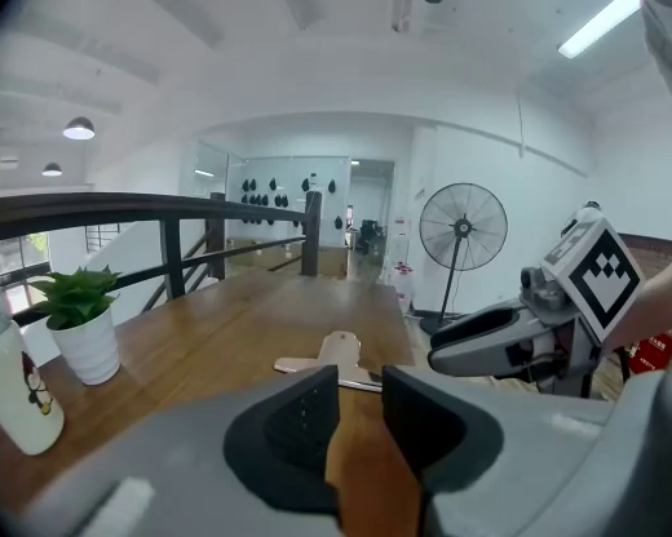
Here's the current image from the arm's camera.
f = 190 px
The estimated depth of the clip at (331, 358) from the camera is 27 cm.
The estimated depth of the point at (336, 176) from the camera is 369 cm.
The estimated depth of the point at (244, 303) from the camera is 49 cm.
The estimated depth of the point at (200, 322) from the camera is 37 cm.
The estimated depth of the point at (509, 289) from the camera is 177 cm.
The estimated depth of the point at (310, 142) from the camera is 348 cm.
